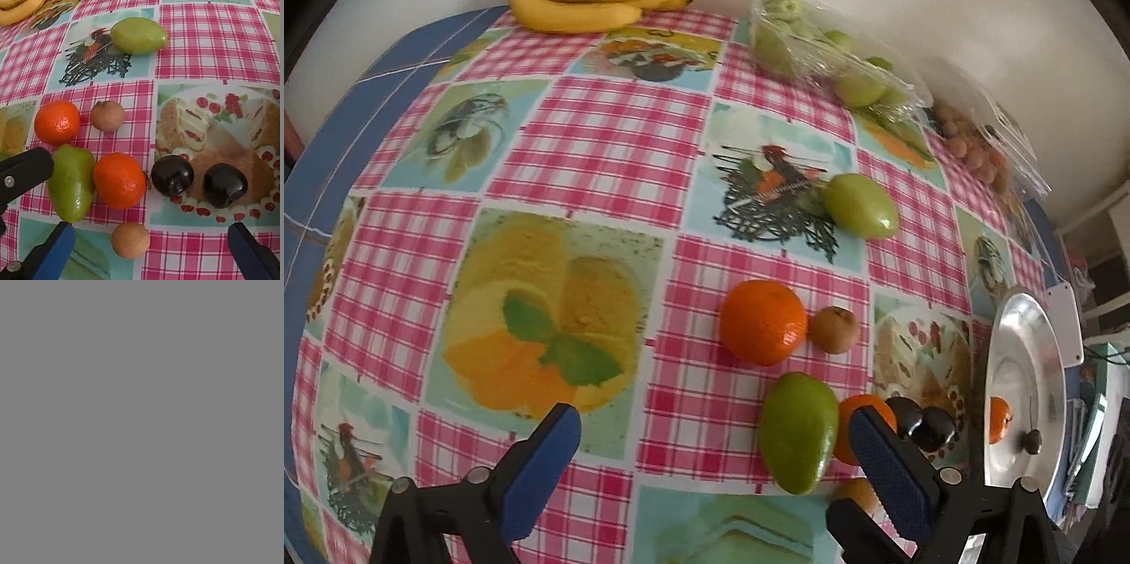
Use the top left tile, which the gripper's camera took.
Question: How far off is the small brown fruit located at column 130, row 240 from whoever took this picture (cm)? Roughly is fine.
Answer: 12

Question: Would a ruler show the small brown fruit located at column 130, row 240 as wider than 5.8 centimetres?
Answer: no

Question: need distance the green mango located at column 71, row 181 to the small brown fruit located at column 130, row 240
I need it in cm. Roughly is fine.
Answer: 5

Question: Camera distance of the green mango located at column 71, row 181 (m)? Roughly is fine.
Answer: 0.13

